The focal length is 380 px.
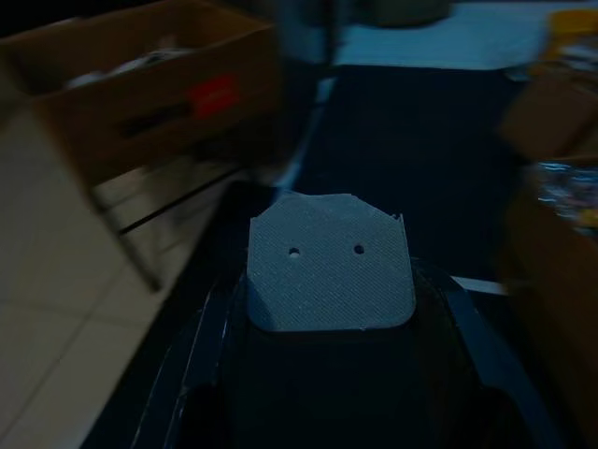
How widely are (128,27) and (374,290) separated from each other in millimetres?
990

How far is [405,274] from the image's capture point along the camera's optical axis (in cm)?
9.5

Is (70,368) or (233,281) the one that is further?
(70,368)

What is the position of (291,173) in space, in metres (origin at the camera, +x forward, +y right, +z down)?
(1.285, -0.025, -0.150)

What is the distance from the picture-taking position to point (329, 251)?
9.9 cm

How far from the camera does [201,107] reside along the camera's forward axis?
76.6 centimetres

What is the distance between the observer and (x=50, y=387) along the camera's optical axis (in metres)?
0.85

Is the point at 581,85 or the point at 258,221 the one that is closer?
the point at 258,221

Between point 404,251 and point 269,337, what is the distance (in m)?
0.04

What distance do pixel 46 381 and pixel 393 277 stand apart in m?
1.03

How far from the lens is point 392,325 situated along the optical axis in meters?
0.09

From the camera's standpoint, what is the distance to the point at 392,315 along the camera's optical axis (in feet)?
0.30

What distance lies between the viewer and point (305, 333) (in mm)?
90

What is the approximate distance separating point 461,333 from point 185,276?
100.3 cm

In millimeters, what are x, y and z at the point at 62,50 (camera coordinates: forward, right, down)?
(828, -516, -365)

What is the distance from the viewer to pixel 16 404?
0.83 m

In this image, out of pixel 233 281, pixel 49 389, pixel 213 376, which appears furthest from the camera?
pixel 49 389

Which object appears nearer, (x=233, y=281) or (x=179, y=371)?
(x=179, y=371)

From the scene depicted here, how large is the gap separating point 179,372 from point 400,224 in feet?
0.21

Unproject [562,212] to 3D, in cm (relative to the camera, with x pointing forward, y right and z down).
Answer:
(67.2, 46.5, -0.9)

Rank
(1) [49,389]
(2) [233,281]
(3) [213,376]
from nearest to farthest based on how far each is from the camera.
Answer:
(3) [213,376] → (2) [233,281] → (1) [49,389]

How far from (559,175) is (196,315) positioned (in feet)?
2.66

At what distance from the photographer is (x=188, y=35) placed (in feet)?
3.11
